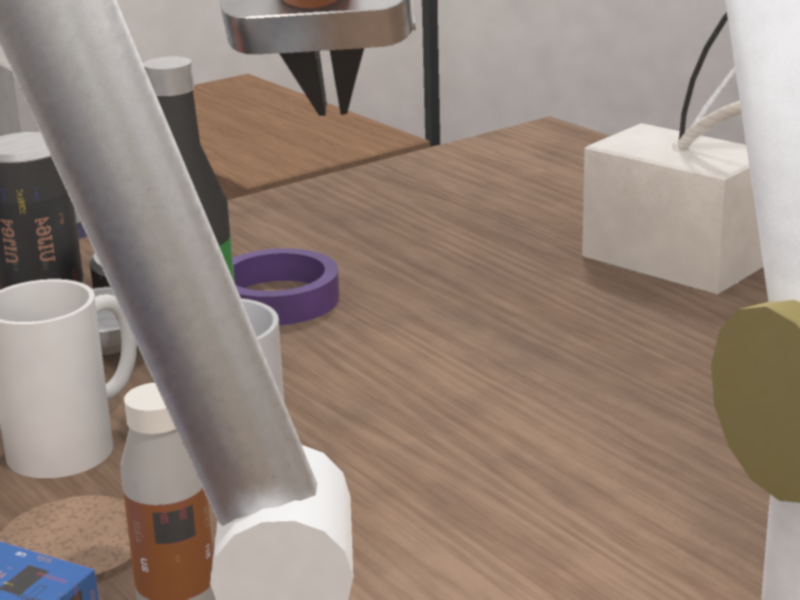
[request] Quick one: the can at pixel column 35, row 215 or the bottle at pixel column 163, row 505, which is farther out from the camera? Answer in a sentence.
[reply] Of the bottle at pixel column 163, row 505 and the can at pixel column 35, row 215, the more distant from the viewpoint is the can.
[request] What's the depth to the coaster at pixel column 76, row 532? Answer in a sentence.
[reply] The distance between the lens and the coaster at pixel column 76, row 532 is 829 millimeters.
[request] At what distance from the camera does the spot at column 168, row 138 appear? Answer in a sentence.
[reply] The camera is separated from the spot at column 168, row 138 by 537 millimeters.
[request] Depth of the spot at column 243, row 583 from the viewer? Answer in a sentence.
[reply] Along the camera's viewing axis, the spot at column 243, row 583 is 585 millimeters out.
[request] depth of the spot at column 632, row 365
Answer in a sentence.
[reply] The range from the camera to the spot at column 632, row 365 is 1010 millimeters.
